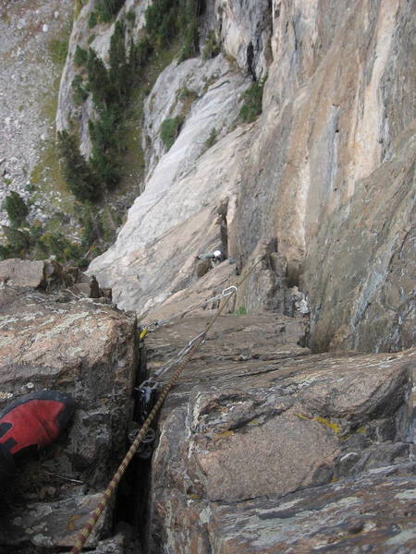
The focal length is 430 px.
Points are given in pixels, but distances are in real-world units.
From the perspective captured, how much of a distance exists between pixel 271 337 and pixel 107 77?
149 feet

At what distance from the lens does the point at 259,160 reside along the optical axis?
1576 cm

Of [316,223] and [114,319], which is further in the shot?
[316,223]

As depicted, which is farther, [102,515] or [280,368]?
[280,368]

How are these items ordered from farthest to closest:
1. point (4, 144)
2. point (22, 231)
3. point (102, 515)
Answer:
1. point (4, 144)
2. point (22, 231)
3. point (102, 515)

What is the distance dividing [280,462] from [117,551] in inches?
62.9

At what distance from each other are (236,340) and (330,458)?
14.7 feet

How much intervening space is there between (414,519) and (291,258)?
384 inches

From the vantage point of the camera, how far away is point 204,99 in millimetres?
30391

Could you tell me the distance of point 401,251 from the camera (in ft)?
19.0

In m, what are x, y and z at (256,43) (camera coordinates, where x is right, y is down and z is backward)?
(2.97, -14.30, -26.61)

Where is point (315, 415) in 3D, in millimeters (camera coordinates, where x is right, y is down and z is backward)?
(925, 1195, -3732)

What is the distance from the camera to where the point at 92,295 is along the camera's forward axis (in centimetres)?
1069

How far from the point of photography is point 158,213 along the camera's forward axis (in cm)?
2131

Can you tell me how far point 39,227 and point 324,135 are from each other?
37679mm

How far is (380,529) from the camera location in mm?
2383

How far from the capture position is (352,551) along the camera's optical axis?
2.31 meters

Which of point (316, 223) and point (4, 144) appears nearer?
point (316, 223)

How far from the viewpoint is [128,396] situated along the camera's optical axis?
4.68 meters

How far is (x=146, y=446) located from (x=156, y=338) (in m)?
3.93

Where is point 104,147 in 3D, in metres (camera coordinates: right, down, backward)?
(-10.45, -13.16, -44.03)

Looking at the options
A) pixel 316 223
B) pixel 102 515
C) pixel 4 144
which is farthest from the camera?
pixel 4 144

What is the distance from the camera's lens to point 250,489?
337cm
